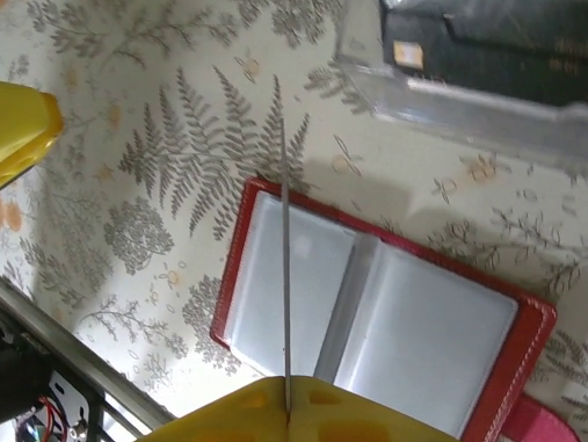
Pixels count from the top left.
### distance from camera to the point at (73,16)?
326 millimetres

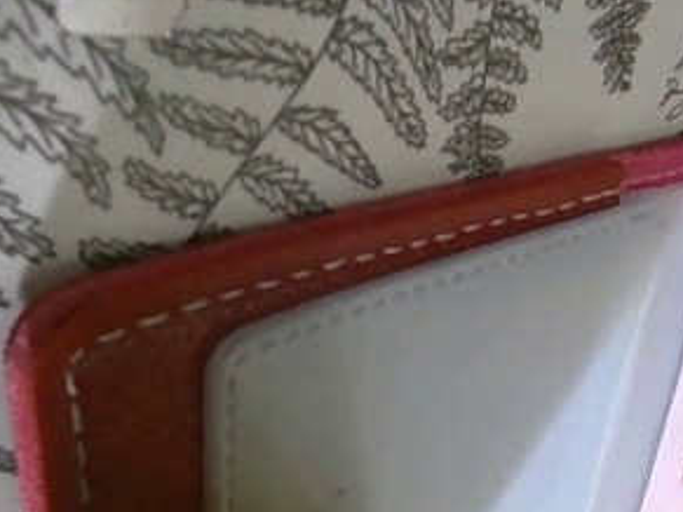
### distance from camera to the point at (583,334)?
92 millimetres

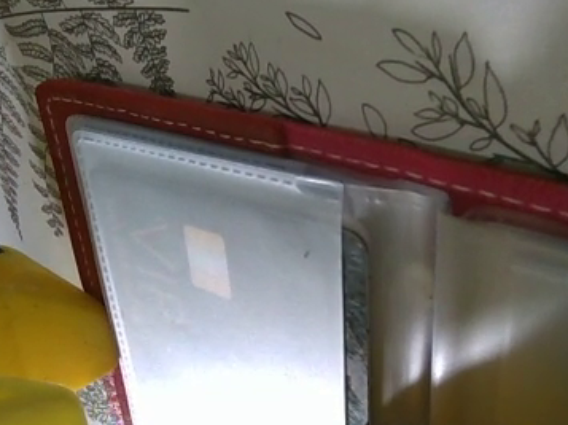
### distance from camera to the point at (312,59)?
78 millimetres

